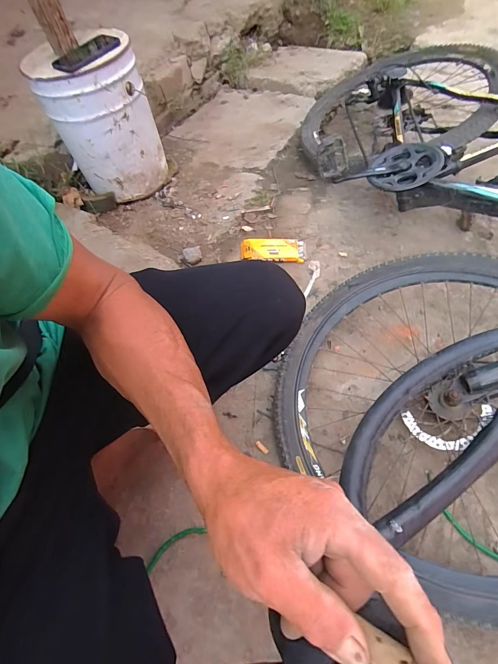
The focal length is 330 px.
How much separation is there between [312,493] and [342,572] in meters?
0.050

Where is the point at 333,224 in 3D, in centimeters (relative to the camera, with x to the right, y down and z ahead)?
(26.2, -33.5, 103.4)

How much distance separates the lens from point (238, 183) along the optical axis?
1156mm

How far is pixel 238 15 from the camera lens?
5.845ft

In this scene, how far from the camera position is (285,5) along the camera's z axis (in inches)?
79.27

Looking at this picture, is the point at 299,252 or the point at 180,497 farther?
the point at 299,252

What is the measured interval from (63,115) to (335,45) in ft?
6.267

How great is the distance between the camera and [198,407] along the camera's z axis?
0.257 m

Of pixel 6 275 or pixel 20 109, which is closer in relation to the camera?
pixel 6 275

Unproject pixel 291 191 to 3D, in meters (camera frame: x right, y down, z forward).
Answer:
(0.144, -0.474, 1.128)

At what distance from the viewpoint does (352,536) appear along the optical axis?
182mm

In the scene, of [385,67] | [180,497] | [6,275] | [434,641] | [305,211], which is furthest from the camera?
[385,67]

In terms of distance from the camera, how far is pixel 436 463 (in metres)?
0.642

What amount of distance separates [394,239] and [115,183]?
89.0 cm

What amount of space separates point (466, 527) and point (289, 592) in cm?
59.5

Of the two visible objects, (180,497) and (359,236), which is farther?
(359,236)

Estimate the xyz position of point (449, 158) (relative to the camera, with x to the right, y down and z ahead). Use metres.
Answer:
(0.534, -0.462, 0.885)

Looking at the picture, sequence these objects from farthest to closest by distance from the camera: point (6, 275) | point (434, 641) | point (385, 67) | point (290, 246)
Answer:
point (385, 67) → point (290, 246) → point (6, 275) → point (434, 641)

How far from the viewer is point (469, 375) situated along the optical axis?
55.1cm

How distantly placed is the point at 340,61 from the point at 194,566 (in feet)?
7.726

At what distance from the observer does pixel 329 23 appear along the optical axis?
2.023 metres

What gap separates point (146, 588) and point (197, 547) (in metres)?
0.228

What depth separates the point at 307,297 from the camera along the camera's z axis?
893 mm
